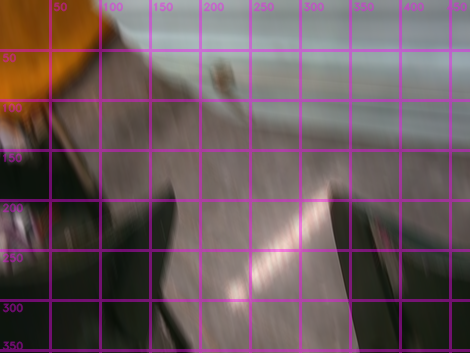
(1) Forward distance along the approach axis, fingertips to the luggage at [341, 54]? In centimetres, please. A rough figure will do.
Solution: 5 centimeters
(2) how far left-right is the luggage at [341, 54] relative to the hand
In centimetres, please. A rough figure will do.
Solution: 4 centimeters right
